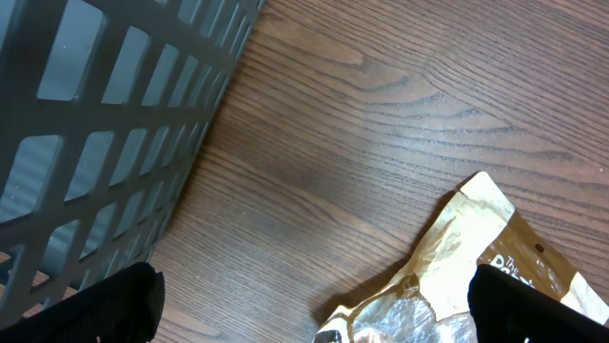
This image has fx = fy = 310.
<question>Up or down, in the image from the gripper's camera, to point the fingers at the grey basket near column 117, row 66?</question>
<answer>Up.</answer>
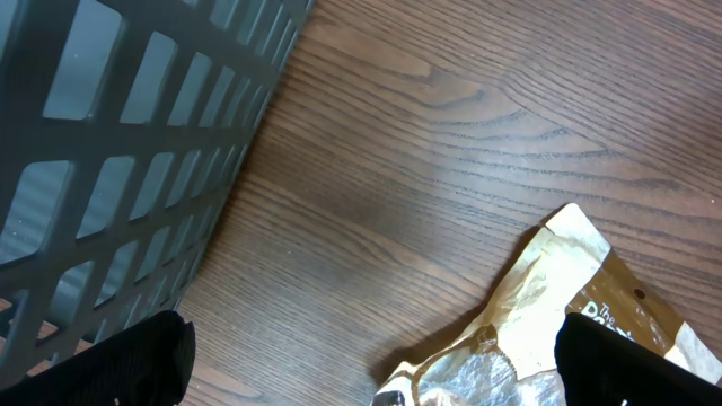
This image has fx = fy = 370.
<question>Up or down, in the image from the gripper's camera, to point the fingers at the grey basket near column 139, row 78?</question>
<answer>Up.</answer>
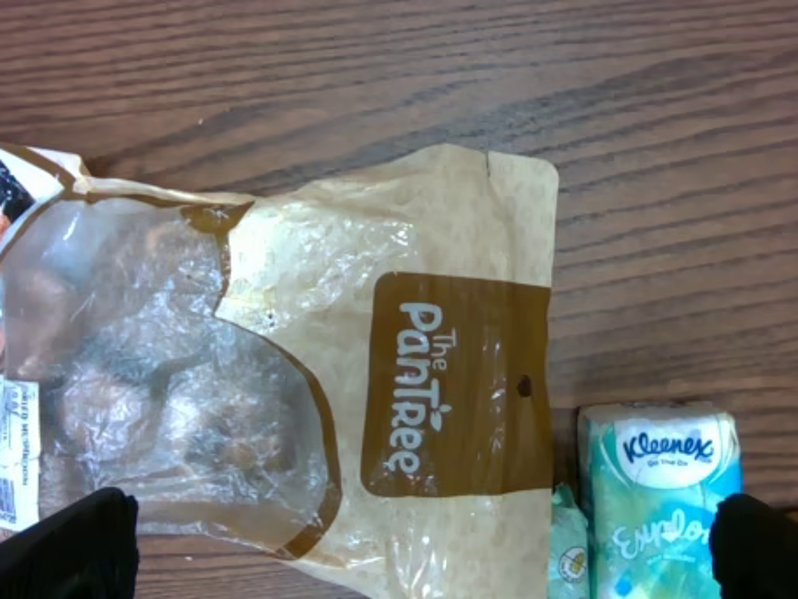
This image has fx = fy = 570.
<question>Up or down, in the image from the gripper's camera, to point the fingers at the thin green packet?</question>
<answer>Down.</answer>
